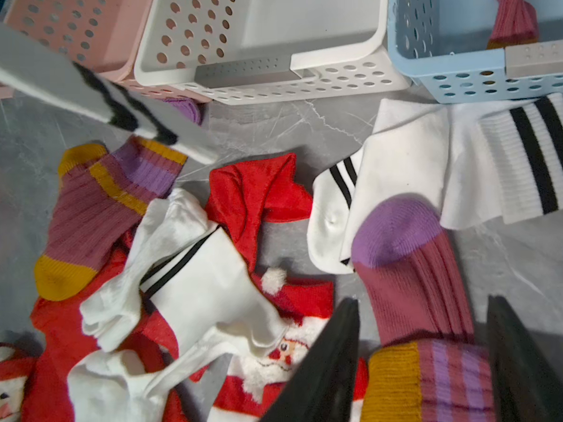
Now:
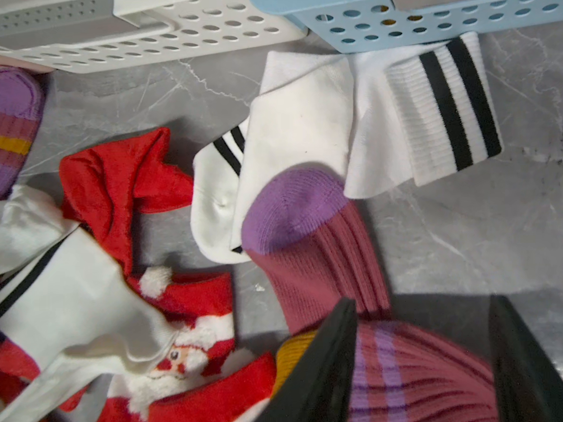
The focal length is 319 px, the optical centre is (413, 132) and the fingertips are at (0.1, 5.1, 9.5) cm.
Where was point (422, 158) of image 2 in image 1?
[511, 199]
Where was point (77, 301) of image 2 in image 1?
[211, 288]
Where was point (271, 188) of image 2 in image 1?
[379, 212]
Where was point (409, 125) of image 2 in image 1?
[500, 169]
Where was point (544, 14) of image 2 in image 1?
out of view
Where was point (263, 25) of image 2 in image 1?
[381, 78]
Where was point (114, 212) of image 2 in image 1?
[248, 218]
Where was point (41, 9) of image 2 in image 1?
[240, 62]
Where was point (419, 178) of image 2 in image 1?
[508, 217]
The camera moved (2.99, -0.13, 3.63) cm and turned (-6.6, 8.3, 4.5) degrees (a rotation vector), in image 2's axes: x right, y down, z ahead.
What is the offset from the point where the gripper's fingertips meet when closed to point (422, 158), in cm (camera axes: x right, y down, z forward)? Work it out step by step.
Same point in image 1: (511, 199)
Lens distortion: small
With the camera's turn undone = (511, 199) rotated by (6.6, -8.3, -4.5) degrees = (464, 154)
Parallax in x = 464 - 422 = 42 px
Pixels from centre = 464 - 413 = 51 px
Depth = (focal length * move right - pixels from centre * move ahead) / parallax = (319 * 2.99 - 51 * 3.63) / 42 = (953.81 - 185.13) / 42 = 768.68 / 42 = 18.3 cm
Right of the camera = (x - centre x) * depth / focal length = (422 - 413) * 18.3 / 319 = 0.5 cm
Down from the camera = (y - centre y) * depth / focal length = (158 - 132) * 18.3 / 319 = 1.5 cm
From the fingertips = (right, down, depth) - fingertips = (0.5, 1.5, 18.3) - (0.1, 5.1, 9.5) = (0.4, -3.6, 8.8) cm
Would the fingertips close on that exact spot? no
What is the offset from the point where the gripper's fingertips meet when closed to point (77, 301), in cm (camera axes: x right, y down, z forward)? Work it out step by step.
Same point in image 1: (211, 288)
Lens distortion: small
With the camera's turn undone = (211, 288) rotated by (6.6, -8.3, -4.5) degrees = (166, 276)
Parallax in x = 166 - 77 = 89 px
Pixels from centre = 166 - 413 = -247 px
Depth = (focal length * move right - pixels from centre * move ahead) / parallax = (319 * 2.99 - (-247) * 3.63) / 89 = (953.81 - (-896.61)) / 89 = 1850.42 / 89 = 20.8 cm
Right of the camera ≈ -22.0 cm
Down from the camera ≈ 10.3 cm
From the fingertips = (right, down, depth) - fingertips = (-22.0, 10.3, 20.8) - (0.1, 5.1, 9.5) = (-22.1, 5.2, 11.3) cm
Would the fingertips close on that exact spot? no
